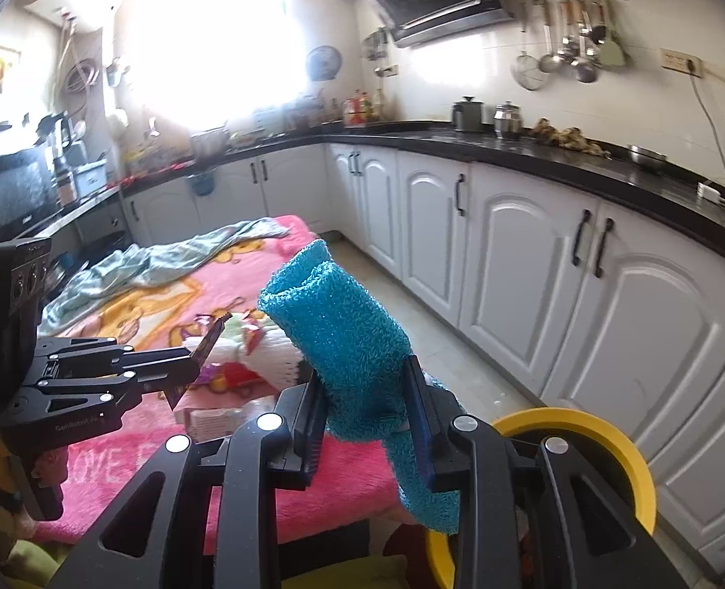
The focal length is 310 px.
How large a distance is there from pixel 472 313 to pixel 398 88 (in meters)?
1.631

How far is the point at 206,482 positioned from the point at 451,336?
1.187 meters

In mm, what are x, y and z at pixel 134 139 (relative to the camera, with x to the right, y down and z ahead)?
(-1608, -1073, 1496)

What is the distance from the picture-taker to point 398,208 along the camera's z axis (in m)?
1.191

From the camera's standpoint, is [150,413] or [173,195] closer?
[150,413]

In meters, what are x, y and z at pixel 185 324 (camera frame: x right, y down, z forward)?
(-0.292, 0.051, 0.446)

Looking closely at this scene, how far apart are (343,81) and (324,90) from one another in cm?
17.3

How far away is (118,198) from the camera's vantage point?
1.251m

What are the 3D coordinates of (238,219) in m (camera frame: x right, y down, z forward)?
(-0.736, -0.441, 1.683)

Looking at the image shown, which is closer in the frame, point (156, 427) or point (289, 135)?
point (156, 427)

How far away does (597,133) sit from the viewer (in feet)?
2.424

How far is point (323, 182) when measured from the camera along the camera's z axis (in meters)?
1.815

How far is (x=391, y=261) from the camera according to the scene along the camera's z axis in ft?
4.653

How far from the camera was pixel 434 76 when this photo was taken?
54.51 inches

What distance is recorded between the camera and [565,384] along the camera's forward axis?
65.0 cm

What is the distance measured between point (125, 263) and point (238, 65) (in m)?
1.882

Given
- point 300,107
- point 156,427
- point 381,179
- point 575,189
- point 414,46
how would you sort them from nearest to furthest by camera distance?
point 156,427, point 575,189, point 381,179, point 414,46, point 300,107

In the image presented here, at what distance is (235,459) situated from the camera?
0.206 ft

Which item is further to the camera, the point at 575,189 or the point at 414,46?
the point at 414,46

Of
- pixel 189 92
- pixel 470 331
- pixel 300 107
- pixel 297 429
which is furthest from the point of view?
pixel 300 107

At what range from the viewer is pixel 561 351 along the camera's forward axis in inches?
25.42

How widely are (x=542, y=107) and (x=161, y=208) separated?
1.972m

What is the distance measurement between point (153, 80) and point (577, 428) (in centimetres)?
264.9
